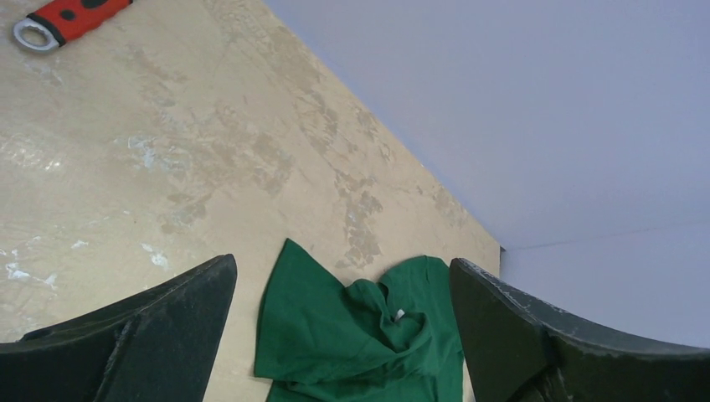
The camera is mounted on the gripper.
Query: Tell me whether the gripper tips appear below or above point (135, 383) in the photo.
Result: In the photo, the gripper tips are above point (135, 383).
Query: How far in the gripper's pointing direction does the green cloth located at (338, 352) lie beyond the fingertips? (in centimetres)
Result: 8.4 cm in the pointing direction.
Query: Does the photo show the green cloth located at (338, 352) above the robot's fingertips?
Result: No.
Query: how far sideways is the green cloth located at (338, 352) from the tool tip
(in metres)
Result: 0.019 m to the left, approximately.
